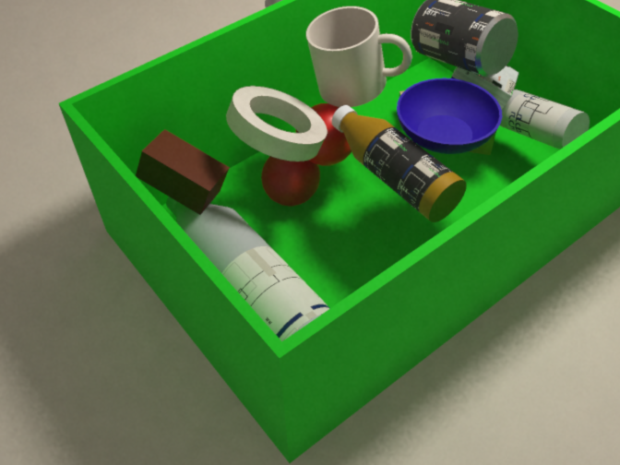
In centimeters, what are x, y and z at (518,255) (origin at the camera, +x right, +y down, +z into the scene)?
(23.1, 2.5, 77.9)

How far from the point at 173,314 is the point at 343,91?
1.099 feet

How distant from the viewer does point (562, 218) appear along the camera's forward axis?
0.800m

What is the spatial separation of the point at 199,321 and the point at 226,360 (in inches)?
1.94

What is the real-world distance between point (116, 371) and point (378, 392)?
0.972 ft

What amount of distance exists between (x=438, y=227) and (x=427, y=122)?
0.154 meters

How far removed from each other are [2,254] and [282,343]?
513mm

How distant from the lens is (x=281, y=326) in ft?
2.379

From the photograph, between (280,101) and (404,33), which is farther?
(404,33)

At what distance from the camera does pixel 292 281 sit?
0.761m

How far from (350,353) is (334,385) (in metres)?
0.044

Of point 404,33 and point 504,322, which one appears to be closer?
point 504,322

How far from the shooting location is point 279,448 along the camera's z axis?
72.5 centimetres

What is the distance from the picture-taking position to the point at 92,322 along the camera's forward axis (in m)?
0.831

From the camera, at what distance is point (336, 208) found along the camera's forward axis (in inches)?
36.87

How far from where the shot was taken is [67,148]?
102.3 centimetres

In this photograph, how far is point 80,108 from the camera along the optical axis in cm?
76.0

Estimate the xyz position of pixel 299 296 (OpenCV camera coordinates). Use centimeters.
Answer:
(-1.1, 6.8, 74.4)

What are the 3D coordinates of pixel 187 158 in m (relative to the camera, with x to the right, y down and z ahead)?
(-0.143, -0.087, 0.808)

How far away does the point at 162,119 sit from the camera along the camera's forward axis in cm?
84.8
